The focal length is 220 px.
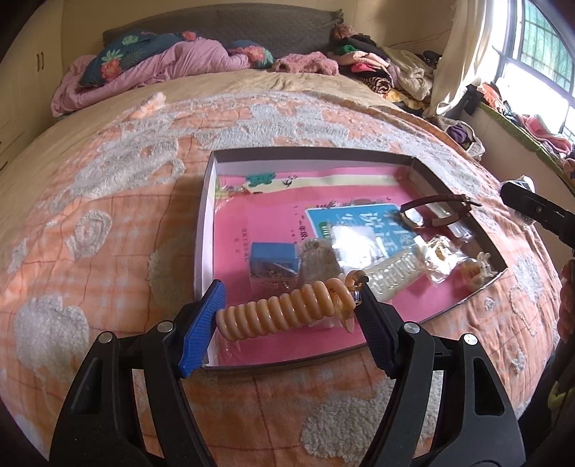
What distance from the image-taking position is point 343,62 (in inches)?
49.74

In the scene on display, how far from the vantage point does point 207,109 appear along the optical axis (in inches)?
18.16

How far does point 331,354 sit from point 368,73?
168.0 cm

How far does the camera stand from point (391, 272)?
140 mm

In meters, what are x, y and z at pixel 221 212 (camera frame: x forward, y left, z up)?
(0.218, 0.066, 0.017)

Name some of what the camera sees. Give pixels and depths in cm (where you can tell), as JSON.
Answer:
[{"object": "springy peach coil bracelet", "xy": [284, 316]}, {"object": "tray", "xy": [206, 215], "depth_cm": 18.1}]

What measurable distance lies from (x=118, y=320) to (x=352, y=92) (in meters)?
1.046

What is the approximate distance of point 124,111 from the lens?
45.2 centimetres

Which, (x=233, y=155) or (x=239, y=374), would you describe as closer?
(x=239, y=374)

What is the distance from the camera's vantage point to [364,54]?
1131mm

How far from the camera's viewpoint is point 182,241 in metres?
0.189

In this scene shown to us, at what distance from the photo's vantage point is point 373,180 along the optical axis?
0.950 feet

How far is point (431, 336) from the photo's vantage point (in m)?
0.060

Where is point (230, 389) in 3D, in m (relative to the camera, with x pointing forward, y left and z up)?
(0.112, 0.036, -0.103)

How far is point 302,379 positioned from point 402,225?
7.57 inches

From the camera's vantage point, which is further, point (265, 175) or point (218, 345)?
point (265, 175)

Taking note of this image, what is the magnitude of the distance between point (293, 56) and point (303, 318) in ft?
5.018

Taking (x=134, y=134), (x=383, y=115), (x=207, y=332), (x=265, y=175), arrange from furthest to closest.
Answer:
(x=383, y=115)
(x=134, y=134)
(x=265, y=175)
(x=207, y=332)
